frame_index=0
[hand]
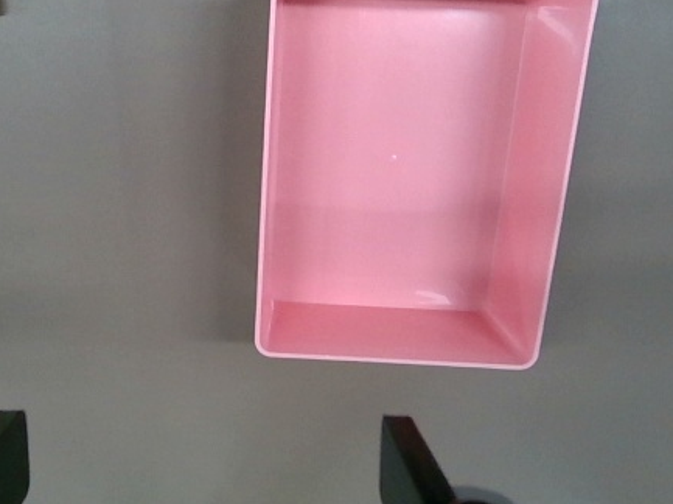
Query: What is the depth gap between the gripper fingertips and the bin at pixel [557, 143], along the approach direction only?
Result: 327 mm
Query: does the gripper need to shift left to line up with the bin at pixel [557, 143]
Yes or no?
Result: no
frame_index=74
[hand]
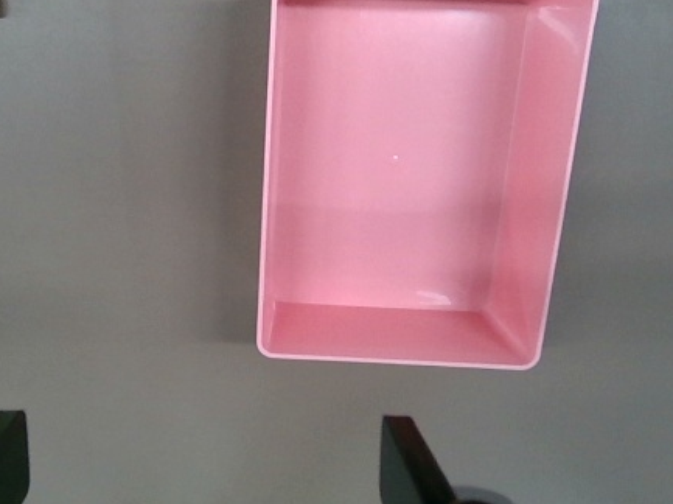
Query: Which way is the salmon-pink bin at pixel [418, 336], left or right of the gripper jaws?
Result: right
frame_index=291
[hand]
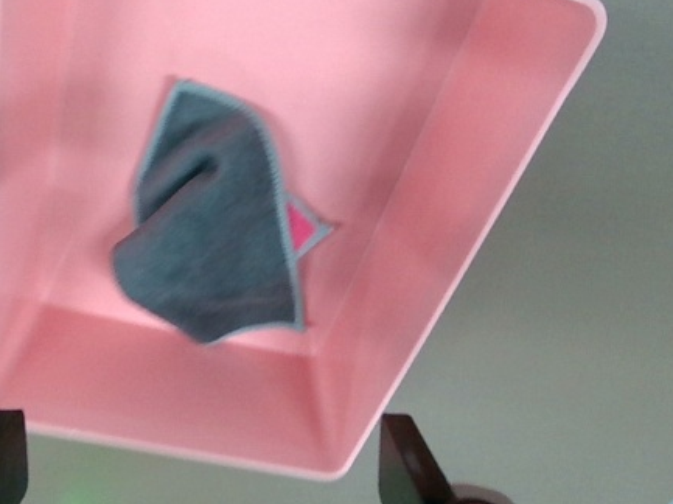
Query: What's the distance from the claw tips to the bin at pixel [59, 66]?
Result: 249 mm
